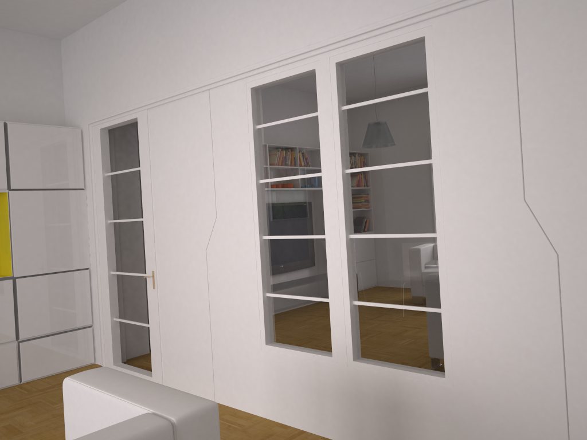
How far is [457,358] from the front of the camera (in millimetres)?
2673

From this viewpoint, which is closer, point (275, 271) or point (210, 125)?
point (275, 271)

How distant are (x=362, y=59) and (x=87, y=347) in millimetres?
4097

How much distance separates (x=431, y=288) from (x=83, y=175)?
3.96 m

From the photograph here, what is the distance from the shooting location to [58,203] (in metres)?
5.11

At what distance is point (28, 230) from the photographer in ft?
16.0

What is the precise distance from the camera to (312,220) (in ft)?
11.0

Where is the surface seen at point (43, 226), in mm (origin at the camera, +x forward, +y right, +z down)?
(4988, -2456, 169)

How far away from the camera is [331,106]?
3.16m

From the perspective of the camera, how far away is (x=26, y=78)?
5311 mm

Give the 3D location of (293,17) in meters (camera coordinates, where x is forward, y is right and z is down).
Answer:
(3.34, 0.00, -1.26)

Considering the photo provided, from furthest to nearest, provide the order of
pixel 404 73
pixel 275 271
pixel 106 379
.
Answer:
1. pixel 275 271
2. pixel 404 73
3. pixel 106 379

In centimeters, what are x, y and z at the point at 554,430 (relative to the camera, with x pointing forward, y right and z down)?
(237, 122, 103)

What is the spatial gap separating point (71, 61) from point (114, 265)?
2.26m

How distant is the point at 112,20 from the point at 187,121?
5.16 feet

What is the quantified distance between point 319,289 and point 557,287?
146 centimetres

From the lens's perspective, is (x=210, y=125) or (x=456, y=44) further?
(x=210, y=125)

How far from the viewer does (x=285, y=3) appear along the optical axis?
3383 mm

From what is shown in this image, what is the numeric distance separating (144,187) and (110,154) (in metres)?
1.00

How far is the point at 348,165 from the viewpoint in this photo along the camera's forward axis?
315 centimetres

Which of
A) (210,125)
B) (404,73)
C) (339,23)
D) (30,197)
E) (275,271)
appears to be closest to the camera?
(404,73)

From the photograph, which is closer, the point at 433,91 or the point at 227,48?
the point at 433,91

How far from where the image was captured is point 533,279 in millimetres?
2404
